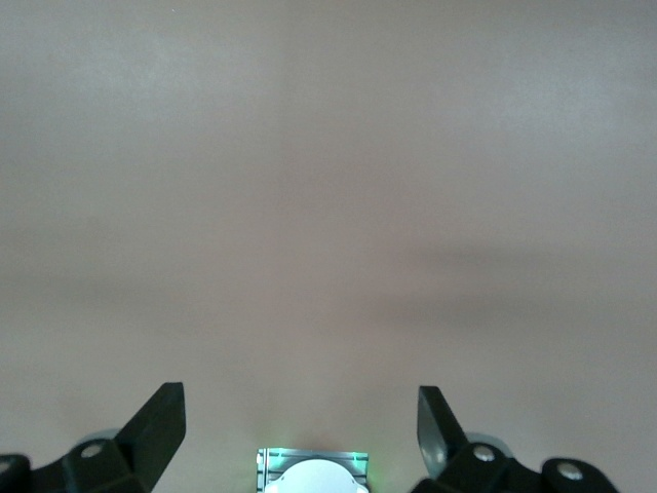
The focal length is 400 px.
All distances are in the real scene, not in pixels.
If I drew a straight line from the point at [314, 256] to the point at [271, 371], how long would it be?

roughly 0.213 m

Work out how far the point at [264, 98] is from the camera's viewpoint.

roughly 0.545 m

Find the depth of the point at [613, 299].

roughly 0.641 m

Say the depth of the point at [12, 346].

roughly 0.638 m

